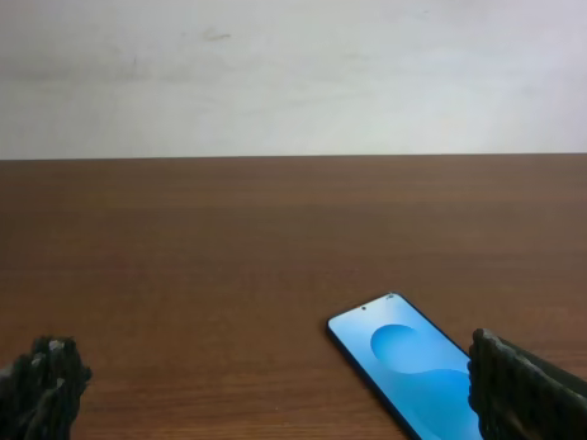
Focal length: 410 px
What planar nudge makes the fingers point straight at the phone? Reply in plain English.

Shift 9.3 centimeters to the right and 15.3 centimeters down.

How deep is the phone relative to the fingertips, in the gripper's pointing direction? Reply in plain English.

14.5 centimeters.

